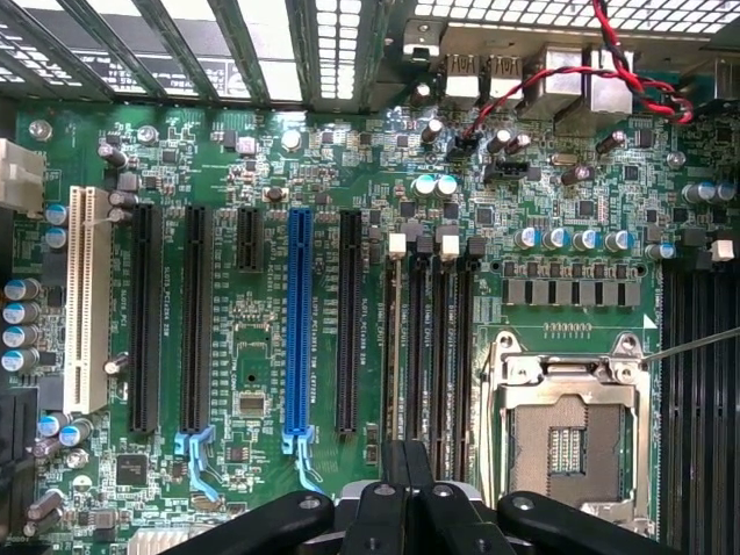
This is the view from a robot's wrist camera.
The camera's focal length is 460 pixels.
Input: Where in the image do you see an empty socket, and how far from the camera (in centimetres)?
Output: (569,434), 19.9 cm
Input: Guess how far point (514,262) is from the lens. Reply in plain English.
Output: From where the picture was taken, point (514,262) is about 20.0 cm away.
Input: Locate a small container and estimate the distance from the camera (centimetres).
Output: The camera can't see the small container from here.
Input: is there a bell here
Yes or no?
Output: No
Input: How far is point (44,366) from where the picture was taken? Reply in plain English.
Output: Measured from the camera, point (44,366) is 18.4 cm away.
